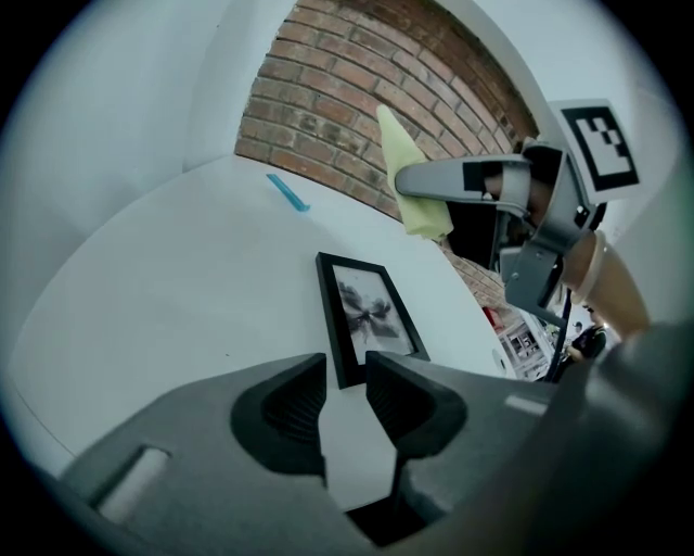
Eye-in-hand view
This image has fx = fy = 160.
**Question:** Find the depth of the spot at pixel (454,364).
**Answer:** The spot at pixel (454,364) has a depth from the camera of 19.7 centimetres.

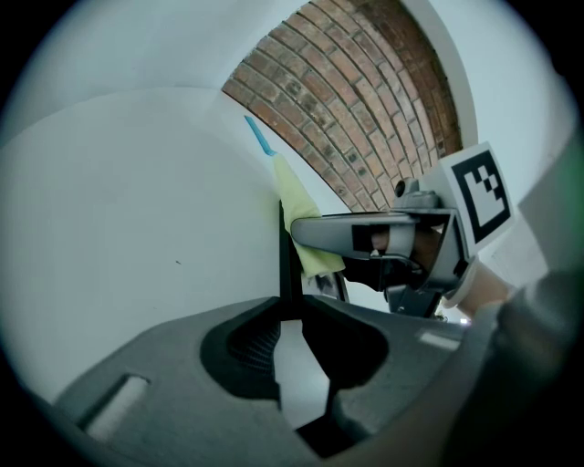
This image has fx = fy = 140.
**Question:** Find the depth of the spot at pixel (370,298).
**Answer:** The spot at pixel (370,298) has a depth from the camera of 28.2 centimetres.

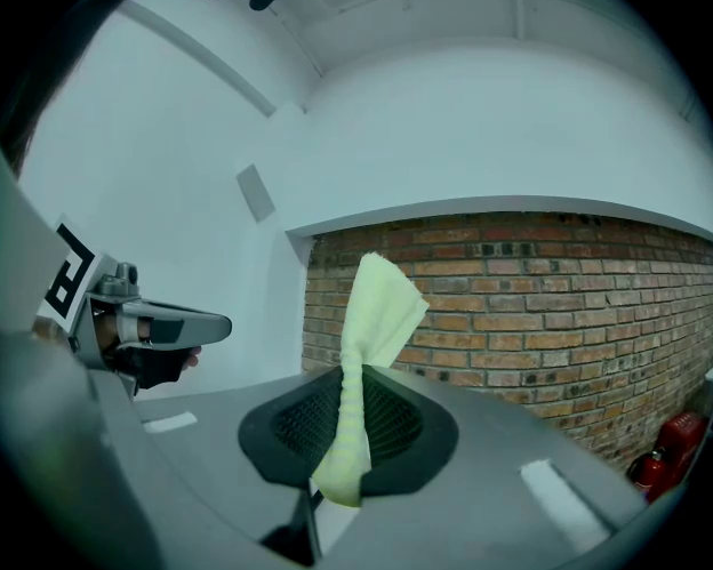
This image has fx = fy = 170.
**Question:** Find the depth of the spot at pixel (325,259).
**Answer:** The spot at pixel (325,259) has a depth from the camera of 74.9 centimetres.

